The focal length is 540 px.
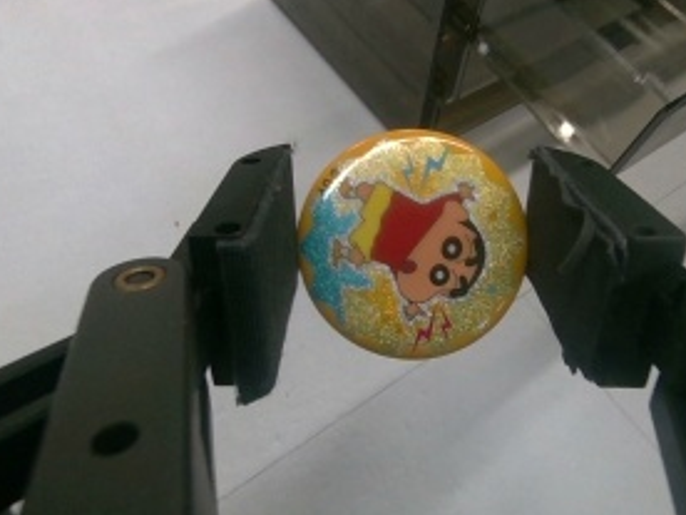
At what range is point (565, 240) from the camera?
0.297 ft

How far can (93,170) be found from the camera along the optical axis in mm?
225

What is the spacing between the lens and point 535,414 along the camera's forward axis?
182 mm

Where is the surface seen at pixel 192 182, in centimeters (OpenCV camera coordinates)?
(-6.1, -3.1, 22.4)

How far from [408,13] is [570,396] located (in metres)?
0.145

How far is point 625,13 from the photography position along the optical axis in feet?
0.913

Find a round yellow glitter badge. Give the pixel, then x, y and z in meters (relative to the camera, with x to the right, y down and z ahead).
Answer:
(411, 242), at (0.012, -0.003, 0.094)

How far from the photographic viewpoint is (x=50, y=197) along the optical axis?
218 millimetres

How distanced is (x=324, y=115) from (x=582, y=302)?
0.589 ft

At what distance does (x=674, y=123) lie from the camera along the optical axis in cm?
13.6

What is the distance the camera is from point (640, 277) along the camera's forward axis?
7.6cm

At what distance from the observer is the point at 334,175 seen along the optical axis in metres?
0.099

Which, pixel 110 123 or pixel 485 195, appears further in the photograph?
pixel 110 123

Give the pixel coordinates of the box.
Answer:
(595, 28)

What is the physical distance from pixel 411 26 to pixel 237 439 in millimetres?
151

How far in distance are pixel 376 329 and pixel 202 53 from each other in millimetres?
211

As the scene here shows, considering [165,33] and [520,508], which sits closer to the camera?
[520,508]

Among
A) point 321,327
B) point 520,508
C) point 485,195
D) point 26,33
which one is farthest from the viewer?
point 26,33

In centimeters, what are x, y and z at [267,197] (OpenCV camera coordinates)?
(-1.3, -1.0, 9.1)
